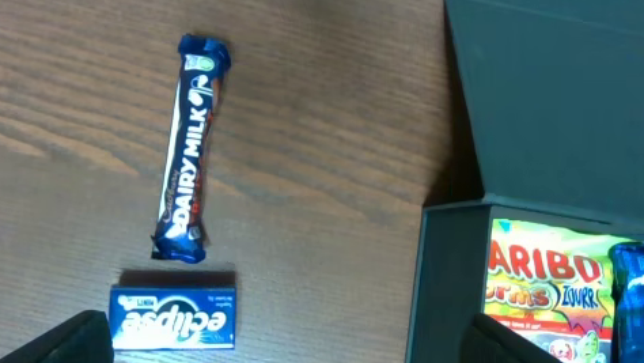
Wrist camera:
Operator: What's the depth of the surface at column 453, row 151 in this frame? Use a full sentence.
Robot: The surface at column 453, row 151 lies at roughly 33.5 cm from the camera.
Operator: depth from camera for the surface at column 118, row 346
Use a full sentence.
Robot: The range from the camera to the surface at column 118, row 346 is 25.4 cm.
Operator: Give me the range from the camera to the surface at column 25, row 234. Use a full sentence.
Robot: The range from the camera to the surface at column 25, row 234 is 26.9 cm.
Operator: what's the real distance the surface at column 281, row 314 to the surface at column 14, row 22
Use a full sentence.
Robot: The straight-line distance between the surface at column 281, row 314 and the surface at column 14, row 22 is 27.0 cm.
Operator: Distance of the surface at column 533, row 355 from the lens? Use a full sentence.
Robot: The depth at the surface at column 533, row 355 is 7.6 cm.
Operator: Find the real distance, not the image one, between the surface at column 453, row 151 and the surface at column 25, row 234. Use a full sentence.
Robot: The distance from the surface at column 453, row 151 to the surface at column 25, row 234 is 30.2 cm.
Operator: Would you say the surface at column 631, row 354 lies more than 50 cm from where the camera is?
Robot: No.
